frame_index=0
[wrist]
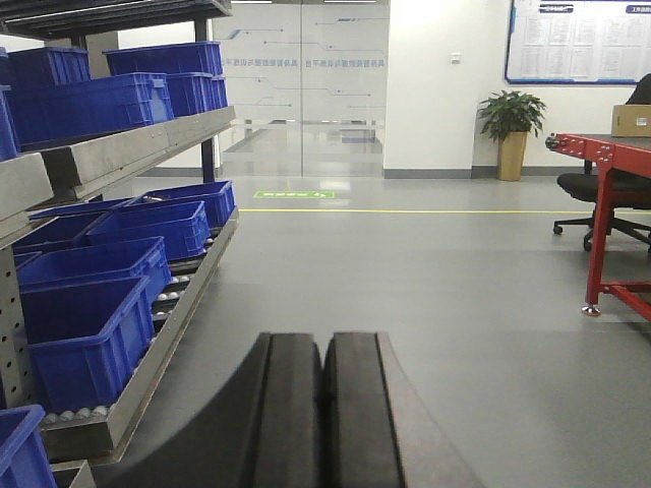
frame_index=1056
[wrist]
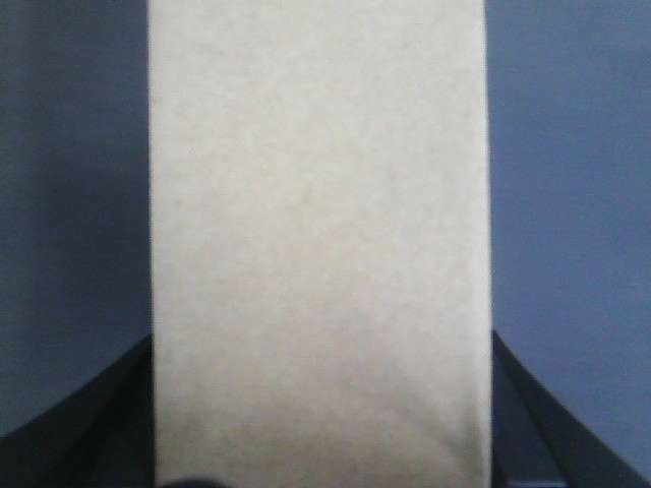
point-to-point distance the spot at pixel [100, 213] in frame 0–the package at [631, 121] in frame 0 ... 8.2 ft
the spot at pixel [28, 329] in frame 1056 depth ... 0.8 ft
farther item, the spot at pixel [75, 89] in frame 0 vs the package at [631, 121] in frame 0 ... the package at [631, 121] in frame 0
